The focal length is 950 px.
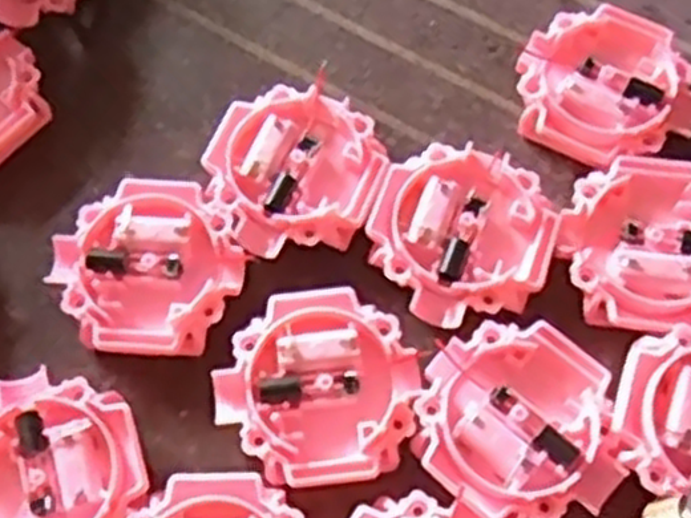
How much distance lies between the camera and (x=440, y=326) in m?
0.274

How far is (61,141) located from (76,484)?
0.114 metres

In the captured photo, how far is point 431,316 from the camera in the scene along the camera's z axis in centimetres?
27.3

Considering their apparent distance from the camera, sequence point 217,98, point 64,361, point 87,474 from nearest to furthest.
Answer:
1. point 87,474
2. point 64,361
3. point 217,98

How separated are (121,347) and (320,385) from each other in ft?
0.189

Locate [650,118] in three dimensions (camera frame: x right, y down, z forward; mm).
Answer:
(93, -43, 291)

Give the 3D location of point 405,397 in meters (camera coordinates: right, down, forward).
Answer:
(0.016, 0.038, 0.262)

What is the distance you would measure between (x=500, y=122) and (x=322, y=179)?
62mm

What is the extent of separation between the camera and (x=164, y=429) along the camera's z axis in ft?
0.882

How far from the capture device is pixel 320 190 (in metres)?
0.287

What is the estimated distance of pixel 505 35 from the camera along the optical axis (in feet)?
1.039

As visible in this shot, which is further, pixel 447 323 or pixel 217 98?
pixel 217 98

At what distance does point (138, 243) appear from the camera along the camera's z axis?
0.274 metres

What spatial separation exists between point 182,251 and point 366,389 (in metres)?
0.066

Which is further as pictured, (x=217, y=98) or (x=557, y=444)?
(x=217, y=98)

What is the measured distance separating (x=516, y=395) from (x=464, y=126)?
0.090m

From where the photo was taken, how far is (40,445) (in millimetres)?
252

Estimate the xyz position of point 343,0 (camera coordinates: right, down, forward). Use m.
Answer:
(-0.001, -0.089, 0.323)

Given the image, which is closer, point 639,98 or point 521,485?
point 521,485

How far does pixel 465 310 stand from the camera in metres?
0.271

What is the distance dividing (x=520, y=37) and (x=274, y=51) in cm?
8.2

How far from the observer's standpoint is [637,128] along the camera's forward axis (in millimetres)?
287

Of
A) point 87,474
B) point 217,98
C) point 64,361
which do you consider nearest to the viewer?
point 87,474
